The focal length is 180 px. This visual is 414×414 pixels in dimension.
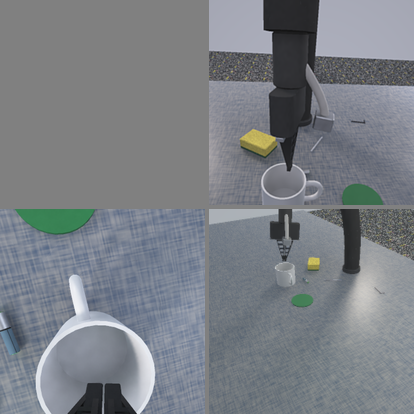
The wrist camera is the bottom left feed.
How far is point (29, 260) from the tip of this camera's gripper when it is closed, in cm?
15.3

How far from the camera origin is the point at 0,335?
0.626 ft

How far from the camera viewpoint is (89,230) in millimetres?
191

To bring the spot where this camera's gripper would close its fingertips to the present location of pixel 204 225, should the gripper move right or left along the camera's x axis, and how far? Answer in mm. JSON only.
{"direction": "right", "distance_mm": 120}

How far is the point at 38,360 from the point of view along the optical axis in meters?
0.197

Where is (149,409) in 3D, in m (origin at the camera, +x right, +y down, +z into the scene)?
(0.058, 0.121, 0.217)

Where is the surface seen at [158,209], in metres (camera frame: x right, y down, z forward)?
(0.063, -0.115, 0.196)

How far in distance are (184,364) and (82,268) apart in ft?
0.557

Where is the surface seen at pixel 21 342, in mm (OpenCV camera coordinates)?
(-87, 33, 194)

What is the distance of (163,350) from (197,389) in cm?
7.1

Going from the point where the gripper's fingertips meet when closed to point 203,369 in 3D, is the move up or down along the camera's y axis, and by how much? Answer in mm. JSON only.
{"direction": "down", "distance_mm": 33}

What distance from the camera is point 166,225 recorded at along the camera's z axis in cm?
19.9

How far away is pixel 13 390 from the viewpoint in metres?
0.197

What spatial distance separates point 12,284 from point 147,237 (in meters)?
0.154

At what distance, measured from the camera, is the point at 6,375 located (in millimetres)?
195

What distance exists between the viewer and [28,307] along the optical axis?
0.191m

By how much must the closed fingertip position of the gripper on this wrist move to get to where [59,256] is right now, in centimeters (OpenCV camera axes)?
(-4.7, -10.0, 9.6)

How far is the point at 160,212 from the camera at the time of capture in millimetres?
197

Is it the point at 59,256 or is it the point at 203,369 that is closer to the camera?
the point at 59,256

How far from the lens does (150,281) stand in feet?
0.665

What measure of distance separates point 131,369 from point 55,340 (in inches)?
3.54

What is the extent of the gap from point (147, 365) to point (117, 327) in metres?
0.041
